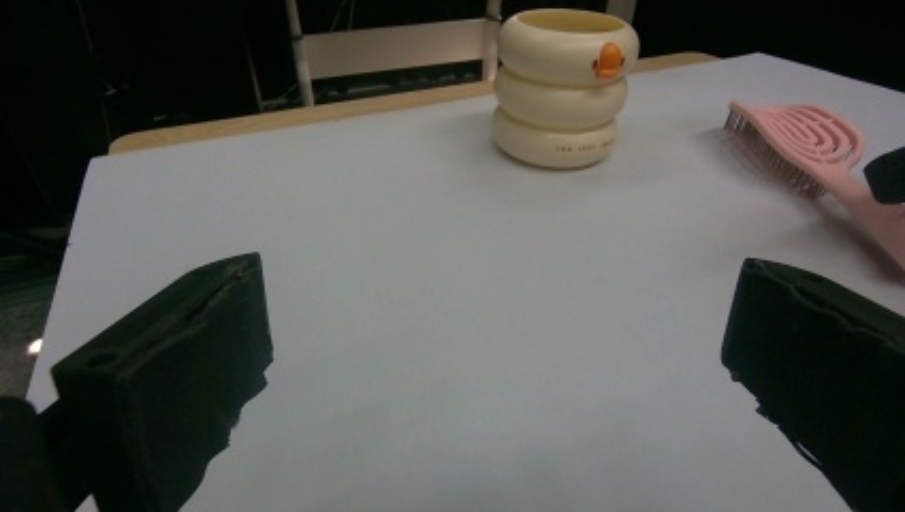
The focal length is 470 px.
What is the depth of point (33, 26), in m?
1.017
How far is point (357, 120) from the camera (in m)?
0.433
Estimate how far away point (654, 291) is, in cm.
25.6
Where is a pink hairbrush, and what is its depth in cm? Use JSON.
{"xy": [805, 144], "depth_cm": 34.2}
